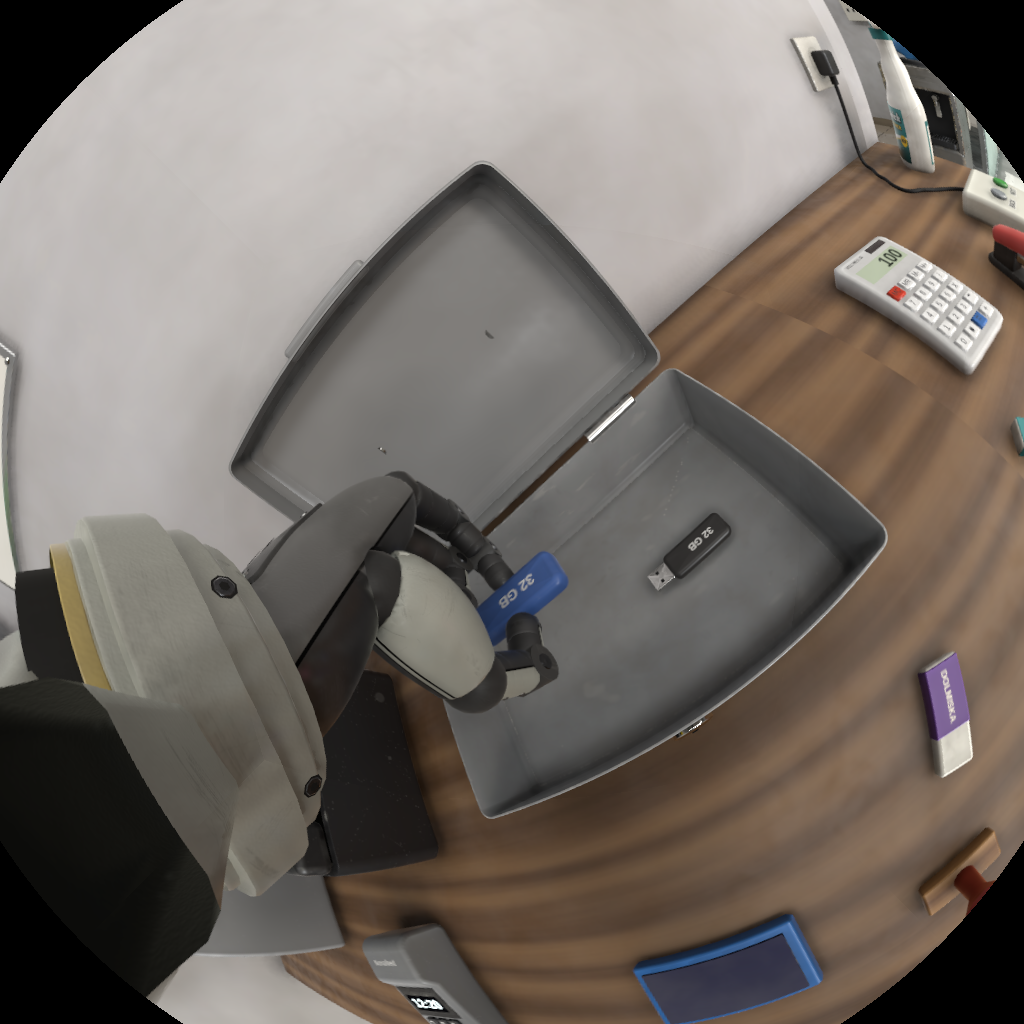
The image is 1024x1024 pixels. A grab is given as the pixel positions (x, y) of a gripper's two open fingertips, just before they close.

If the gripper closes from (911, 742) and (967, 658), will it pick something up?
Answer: Yes

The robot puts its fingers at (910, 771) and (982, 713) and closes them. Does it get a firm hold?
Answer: Yes

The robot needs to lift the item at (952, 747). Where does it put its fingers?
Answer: [[911, 733], [974, 693]]

